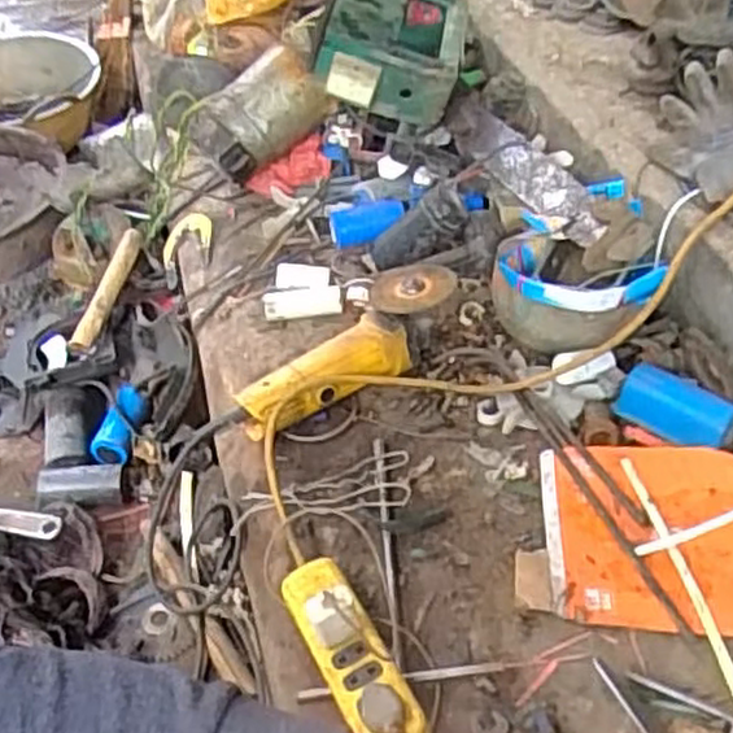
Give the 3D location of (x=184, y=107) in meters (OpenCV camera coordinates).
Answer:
(-0.299, -0.425, 1.470)

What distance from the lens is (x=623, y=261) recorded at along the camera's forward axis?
3.440 ft

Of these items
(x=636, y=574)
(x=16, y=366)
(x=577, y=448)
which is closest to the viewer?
(x=636, y=574)

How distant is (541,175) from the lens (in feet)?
3.92

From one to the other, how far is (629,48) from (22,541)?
1032 mm

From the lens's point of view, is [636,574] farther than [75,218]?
No

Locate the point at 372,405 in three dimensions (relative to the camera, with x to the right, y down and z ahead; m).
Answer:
(0.006, 0.045, 1.039)

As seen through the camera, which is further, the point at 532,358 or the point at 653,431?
the point at 532,358

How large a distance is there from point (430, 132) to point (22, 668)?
111.2 centimetres

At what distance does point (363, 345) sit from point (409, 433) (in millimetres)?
115

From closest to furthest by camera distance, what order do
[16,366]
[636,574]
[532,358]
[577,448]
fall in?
[636,574] < [577,448] < [532,358] < [16,366]

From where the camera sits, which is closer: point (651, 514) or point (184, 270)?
point (651, 514)

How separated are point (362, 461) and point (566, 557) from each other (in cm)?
24.3

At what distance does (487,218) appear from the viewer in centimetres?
118.1

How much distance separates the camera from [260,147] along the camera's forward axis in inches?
53.19

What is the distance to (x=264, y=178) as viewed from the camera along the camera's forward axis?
4.630 ft

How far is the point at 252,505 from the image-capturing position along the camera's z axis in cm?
97.6

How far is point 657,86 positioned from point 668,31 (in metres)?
0.07

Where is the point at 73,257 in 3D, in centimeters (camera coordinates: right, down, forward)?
(-46.5, -17.3, 141.0)

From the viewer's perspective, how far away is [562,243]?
1110mm

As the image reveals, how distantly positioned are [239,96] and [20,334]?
486 millimetres

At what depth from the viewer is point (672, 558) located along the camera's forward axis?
852 millimetres

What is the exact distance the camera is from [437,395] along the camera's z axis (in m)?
1.04
